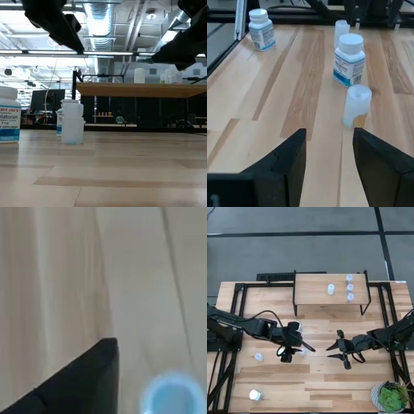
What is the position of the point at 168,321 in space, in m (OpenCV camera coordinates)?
(0.042, 0.007, 0.263)

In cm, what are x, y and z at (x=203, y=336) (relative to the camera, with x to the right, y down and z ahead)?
(6.3, 1.6, 25.7)

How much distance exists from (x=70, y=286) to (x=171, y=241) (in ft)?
0.242

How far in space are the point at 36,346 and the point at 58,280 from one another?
45 millimetres

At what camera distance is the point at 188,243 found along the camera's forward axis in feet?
0.902

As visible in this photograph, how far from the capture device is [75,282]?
280mm

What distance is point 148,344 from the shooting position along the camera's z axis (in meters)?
0.261

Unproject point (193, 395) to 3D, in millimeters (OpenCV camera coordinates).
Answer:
(42, 39, 191)

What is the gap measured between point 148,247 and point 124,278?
2.7 centimetres

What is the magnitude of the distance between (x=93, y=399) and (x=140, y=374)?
18.3 centimetres

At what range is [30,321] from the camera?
27.7 cm

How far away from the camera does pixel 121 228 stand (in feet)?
0.938

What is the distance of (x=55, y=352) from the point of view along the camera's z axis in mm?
269

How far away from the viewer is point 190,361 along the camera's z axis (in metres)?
0.254

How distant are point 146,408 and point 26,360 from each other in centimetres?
10.4

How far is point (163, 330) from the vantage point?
26.2 centimetres

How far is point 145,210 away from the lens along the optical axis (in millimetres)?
287

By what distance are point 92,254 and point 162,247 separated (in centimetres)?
4.7
